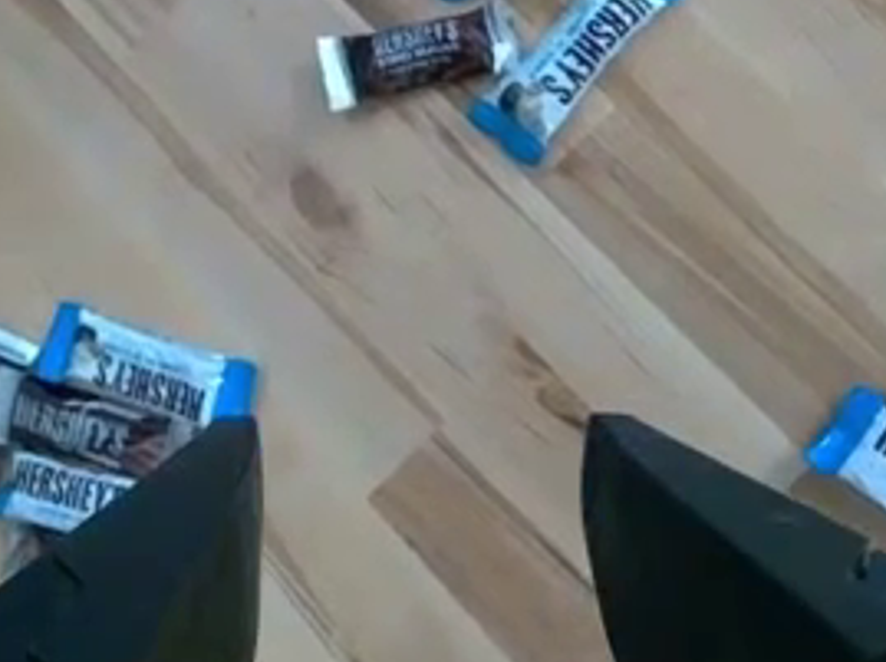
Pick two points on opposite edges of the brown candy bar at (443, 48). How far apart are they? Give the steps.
Real size ≈ 7.6 cm
Opposite edges: (325, 76), (514, 32)
Apparent size = √((514 − 325)² + (76 − 32)²) = 194 px
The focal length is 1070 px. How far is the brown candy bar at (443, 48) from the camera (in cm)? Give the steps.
Depth = focal length × real size / apparent size = 1070 × 7.6 / 194 = 41.9 cm
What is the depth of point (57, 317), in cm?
45.8
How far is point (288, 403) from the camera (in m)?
0.433
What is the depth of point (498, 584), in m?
0.407
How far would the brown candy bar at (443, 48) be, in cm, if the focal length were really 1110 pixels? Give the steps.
Depth = focal length × real size / apparent size = 1110 × 7.6 / 194 = 43.5 cm
